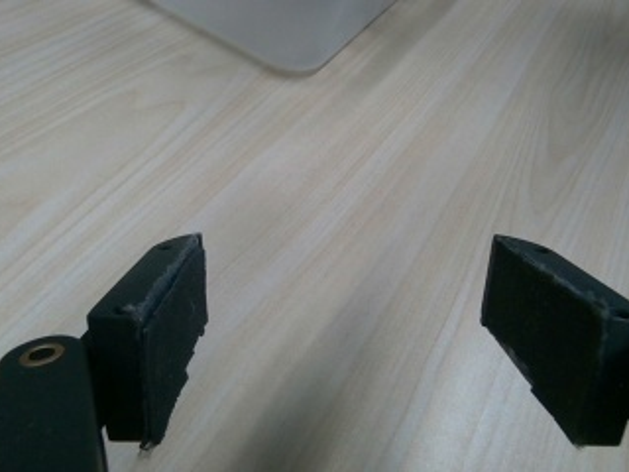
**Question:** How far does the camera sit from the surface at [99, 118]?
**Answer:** Approximately 18.7cm.

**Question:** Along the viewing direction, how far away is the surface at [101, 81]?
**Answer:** Approximately 20.0cm.

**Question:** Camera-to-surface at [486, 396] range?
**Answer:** Approximately 14.8cm.

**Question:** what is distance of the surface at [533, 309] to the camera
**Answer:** Approximately 7.1cm.

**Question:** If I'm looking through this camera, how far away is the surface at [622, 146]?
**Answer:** Approximately 24.2cm.

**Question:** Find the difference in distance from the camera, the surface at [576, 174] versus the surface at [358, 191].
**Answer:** Approximately 3.2cm.

